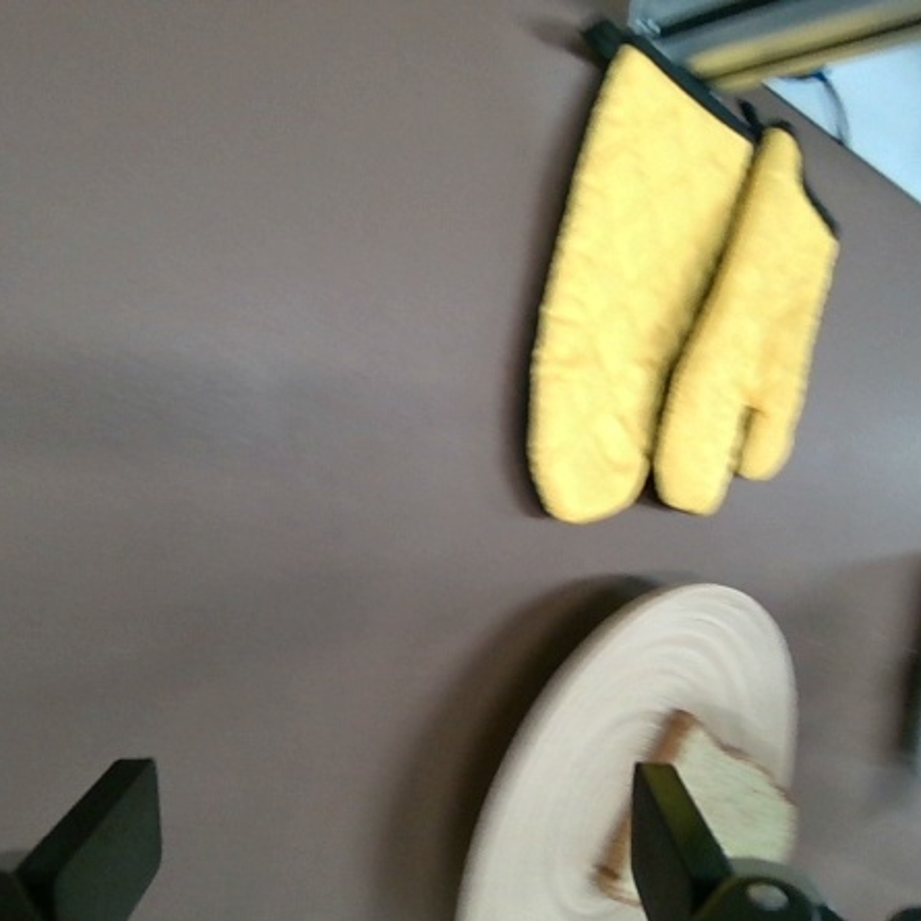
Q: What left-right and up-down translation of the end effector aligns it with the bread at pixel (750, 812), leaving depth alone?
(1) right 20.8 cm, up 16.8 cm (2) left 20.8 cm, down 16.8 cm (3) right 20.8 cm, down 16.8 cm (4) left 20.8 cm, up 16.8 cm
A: (3)
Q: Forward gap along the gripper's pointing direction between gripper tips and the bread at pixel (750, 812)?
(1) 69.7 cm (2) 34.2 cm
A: (2)
